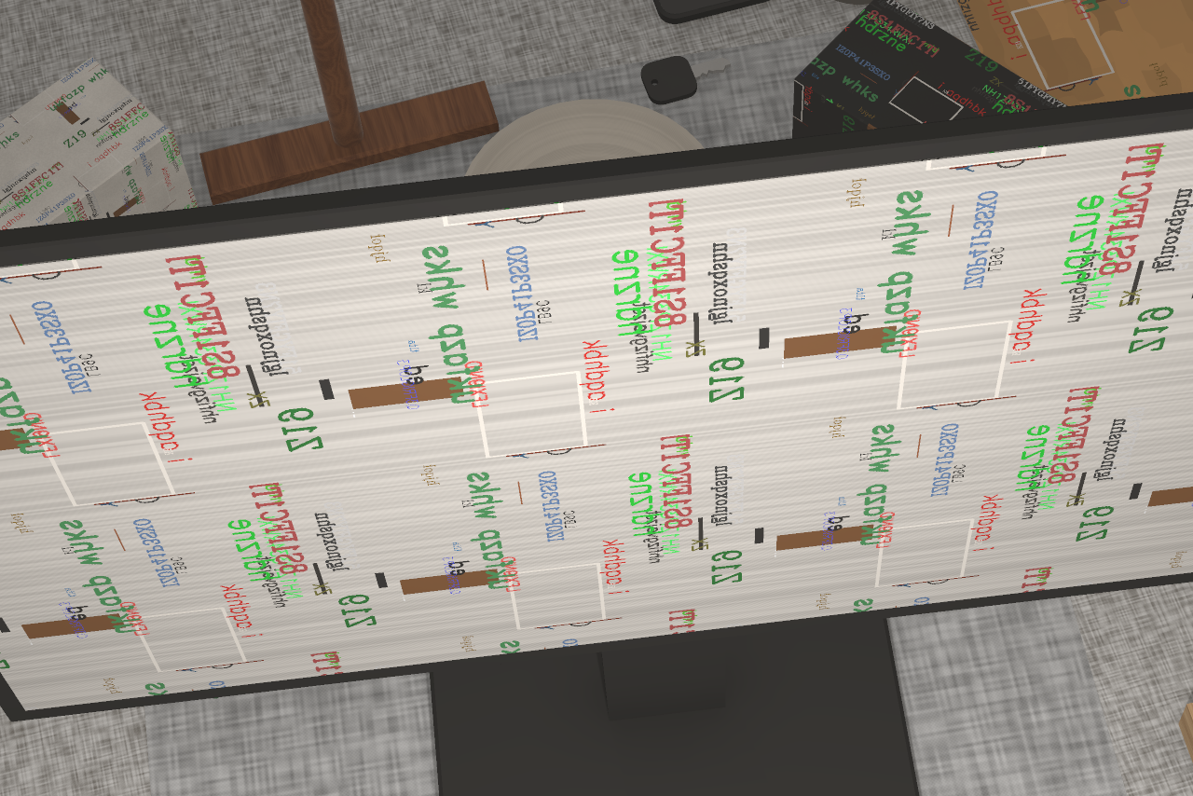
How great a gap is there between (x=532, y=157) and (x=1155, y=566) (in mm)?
432

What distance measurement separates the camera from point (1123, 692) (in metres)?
1.142

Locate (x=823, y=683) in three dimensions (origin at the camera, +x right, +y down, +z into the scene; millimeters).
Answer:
(107, 135, 1140)

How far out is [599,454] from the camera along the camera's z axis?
0.890 m

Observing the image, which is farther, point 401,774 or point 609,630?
point 401,774

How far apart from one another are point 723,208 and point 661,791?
0.431 meters

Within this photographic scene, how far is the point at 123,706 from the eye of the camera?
103.9cm

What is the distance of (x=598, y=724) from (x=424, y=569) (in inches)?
8.27

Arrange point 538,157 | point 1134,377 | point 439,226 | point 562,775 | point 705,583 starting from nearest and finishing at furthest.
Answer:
point 439,226 < point 1134,377 < point 705,583 < point 562,775 < point 538,157

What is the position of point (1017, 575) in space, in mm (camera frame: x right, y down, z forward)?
(177, 75, 1020)

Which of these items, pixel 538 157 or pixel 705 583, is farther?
pixel 538 157

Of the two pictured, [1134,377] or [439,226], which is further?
[1134,377]

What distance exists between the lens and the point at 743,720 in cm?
113.3

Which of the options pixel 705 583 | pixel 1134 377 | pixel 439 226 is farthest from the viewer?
pixel 705 583

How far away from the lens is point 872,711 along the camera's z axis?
113.2cm

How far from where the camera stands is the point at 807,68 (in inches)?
41.93

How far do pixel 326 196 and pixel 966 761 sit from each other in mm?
517

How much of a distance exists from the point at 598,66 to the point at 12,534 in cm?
54.9

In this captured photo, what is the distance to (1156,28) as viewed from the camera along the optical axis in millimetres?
2507

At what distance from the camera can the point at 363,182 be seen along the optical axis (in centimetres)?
130.9

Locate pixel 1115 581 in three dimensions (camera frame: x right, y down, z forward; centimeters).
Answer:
(22.2, 7.8, 103.6)

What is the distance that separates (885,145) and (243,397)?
23.9cm

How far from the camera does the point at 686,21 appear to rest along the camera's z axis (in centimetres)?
135.1
